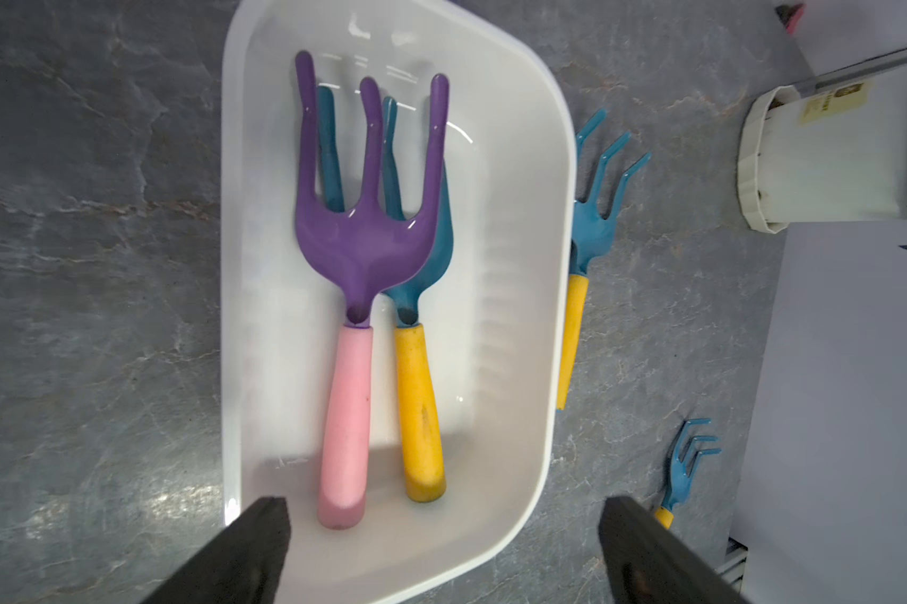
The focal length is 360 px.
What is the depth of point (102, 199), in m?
0.147
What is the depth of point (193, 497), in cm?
17.5
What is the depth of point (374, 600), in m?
0.159
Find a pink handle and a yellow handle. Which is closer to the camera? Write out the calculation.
Pink handle: at (346, 427), depth ~ 18.3 cm
Yellow handle: at (417, 407), depth ~ 20.7 cm
Depths: 18.3 < 20.7
Closer: pink handle
